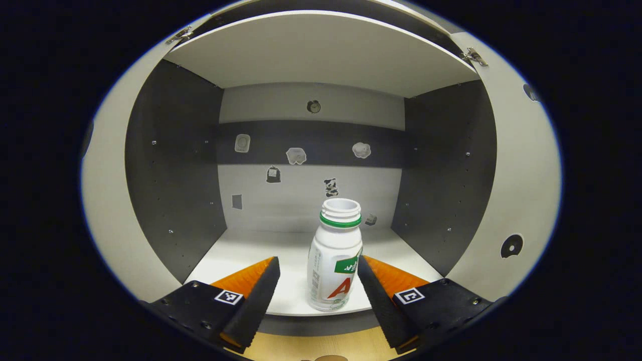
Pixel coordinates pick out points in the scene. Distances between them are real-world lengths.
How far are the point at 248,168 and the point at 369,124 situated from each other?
32.5cm

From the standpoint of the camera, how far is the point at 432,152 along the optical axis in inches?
11.24

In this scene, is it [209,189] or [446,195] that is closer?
[446,195]

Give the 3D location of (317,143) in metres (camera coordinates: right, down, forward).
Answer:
(-0.006, -0.104, 0.366)

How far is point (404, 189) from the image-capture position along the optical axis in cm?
39.5

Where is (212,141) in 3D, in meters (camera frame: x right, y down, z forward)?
(-0.263, -0.113, 0.317)

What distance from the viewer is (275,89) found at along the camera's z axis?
0.32 meters

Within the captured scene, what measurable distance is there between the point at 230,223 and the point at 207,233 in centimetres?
10.5

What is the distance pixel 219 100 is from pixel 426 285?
0.52 m

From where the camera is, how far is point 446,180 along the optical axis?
24.3 cm

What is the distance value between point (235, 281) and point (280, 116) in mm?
369

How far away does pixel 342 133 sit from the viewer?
14.41 inches

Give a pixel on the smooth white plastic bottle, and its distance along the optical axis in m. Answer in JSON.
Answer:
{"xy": [334, 255], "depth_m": 0.130}

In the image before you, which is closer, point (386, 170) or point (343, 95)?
point (343, 95)

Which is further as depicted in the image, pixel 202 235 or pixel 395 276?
pixel 202 235

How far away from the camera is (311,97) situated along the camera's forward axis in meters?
0.34

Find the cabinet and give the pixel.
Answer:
(175,165)

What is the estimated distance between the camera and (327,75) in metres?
0.29

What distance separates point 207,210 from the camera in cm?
29.9
